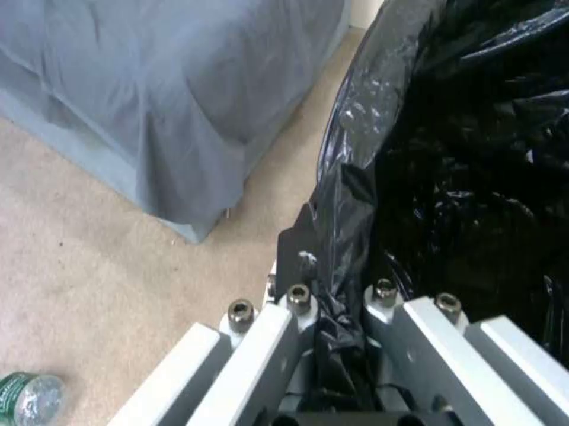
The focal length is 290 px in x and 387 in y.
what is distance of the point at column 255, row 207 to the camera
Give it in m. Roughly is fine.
0.63 m
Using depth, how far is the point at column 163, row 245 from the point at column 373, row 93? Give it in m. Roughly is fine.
0.57 m
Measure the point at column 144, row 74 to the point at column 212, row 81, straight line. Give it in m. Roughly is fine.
0.09 m
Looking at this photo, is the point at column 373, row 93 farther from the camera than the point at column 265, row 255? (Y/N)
N
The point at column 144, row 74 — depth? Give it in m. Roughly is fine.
0.37 m
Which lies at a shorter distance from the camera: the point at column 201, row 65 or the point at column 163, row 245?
the point at column 201, row 65
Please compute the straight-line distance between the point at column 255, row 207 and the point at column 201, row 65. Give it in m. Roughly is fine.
0.28 m
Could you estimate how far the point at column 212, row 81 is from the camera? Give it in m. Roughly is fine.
0.41 m
